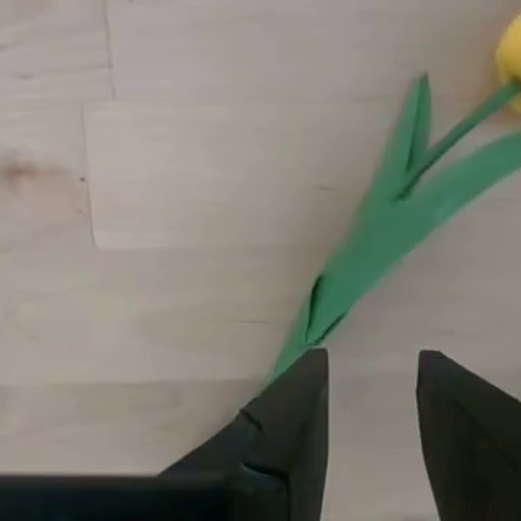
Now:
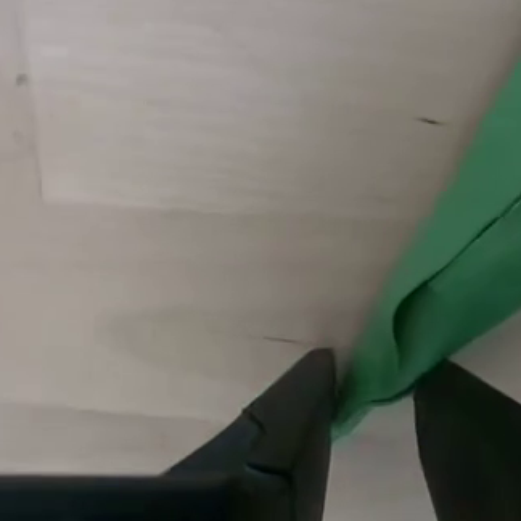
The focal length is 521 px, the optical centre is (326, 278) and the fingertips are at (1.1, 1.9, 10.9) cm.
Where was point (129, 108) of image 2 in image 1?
[149, 191]
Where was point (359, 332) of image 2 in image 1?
[295, 311]
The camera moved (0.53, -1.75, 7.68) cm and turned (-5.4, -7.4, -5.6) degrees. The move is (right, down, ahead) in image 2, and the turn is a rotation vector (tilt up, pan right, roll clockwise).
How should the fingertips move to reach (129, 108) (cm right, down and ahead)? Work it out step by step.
Same point in image 1: (149, 191)
Lens distortion: small
Corrected for the turn = (149, 191) rotated by (5.4, 7.4, 5.6) degrees = (230, 130)
Shift in x = 230 - 129 = 101 px
Pixels from centre = 230 - 326 = -96 px
Depth = (focal length * move right - pixels from centre * move ahead) / shift = (521 * 0.53 - (-96) * 7.68) / 101 = (276.13 - (-737.28)) / 101 = 1013.41 / 101 = 10.0 cm
Right of the camera = (x - centre x) * depth / focal length = (129 - 326) * 10.0 / 521 = -3.8 cm
Down from the camera = (y - centre y) * depth / focal length = (108 - 278) * 10.0 / 521 = -3.3 cm
Offset = (right, down, depth) - fingertips = (-3.8, -3.3, 10.0) - (1.1, 1.9, 10.9) = (-4.9, -5.2, -0.9) cm
Would the fingertips close on that exact spot? no
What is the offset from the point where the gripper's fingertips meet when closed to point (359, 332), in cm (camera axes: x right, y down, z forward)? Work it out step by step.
Same point in image 1: (295, 311)
Lens distortion: small
Corrected for the turn = (295, 311) rotated by (5.4, 7.4, 5.6) degrees = (362, 262)
Shift in y = 262 - 332 = -70 px
Pixels from centre = 262 - 278 = -16 px
Depth = (focal length * move down - pixels from centre * move ahead) / shift = (521 * (-1.75) - (-16) * 7.68) / (-70) = (-911.75 - (-122.88)) / (-70) = -788.87 / (-70) = 11.3 cm
Right of the camera = (x - centre x) * depth / focal length = (359 - 326) * 11.3 / 521 = 0.7 cm
Down from the camera = (y - centre y) * depth / focal length = (332 - 278) * 11.3 / 521 = 1.2 cm
Offset = (right, down, depth) - fingertips = (0.7, 1.2, 11.3) - (1.1, 1.9, 10.9) = (-0.4, -0.7, 0.4) cm
Would the fingertips close on that exact spot? maybe
